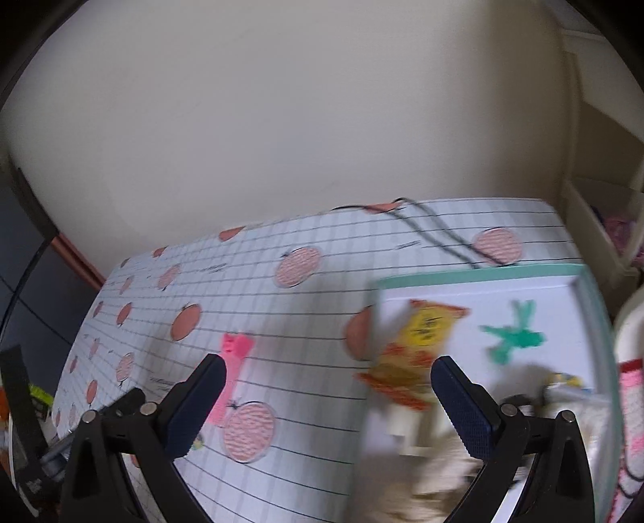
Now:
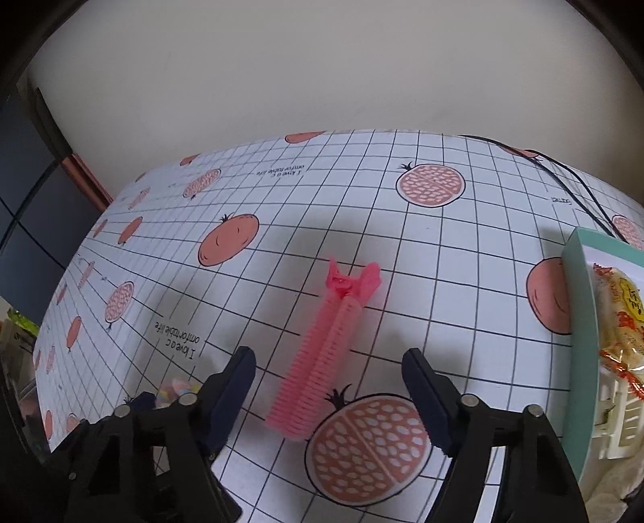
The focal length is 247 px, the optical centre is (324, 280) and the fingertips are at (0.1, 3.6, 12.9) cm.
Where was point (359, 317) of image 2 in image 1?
[238, 362]
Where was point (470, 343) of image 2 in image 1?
[297, 372]
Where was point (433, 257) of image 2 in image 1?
[284, 322]
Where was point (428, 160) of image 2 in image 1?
[301, 244]
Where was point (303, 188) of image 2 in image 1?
[225, 283]
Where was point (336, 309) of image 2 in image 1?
[225, 361]
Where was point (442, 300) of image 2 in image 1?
[285, 349]
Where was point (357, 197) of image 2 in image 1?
[251, 287]
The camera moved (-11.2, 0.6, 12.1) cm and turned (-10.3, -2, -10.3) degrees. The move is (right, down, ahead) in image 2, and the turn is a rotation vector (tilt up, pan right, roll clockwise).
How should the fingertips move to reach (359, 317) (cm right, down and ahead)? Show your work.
Same point in image 1: (238, 362)
Lens distortion: too large to triangulate
Depth ≈ 13.3 cm
Right of the camera = (x − centre x) × depth ÷ focal length = (359 − 324) × 13.3 ÷ 247 = 1.9 cm
Down from the camera = (y − centre y) × depth ÷ focal length = (317 − 280) × 13.3 ÷ 247 = 2.0 cm
Offset = (right, down, depth) − fingertips = (1.9, 2.0, 13.3) − (0.1, 3.6, 12.9) = (1.8, -1.6, 0.4) cm
Between the fingers? maybe
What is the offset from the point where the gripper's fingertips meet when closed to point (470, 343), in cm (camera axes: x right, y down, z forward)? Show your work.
Same point in image 1: (297, 372)
Lens distortion: too large to triangulate
Depth ≈ 11.8 cm
Right of the camera ≈ 8.2 cm
Down from the camera ≈ 3.6 cm
Offset = (right, down, depth) − fingertips = (8.2, 3.6, 11.8) − (0.1, 3.6, 12.9) = (8.1, 0.0, -1.1) cm
Between the fingers? no
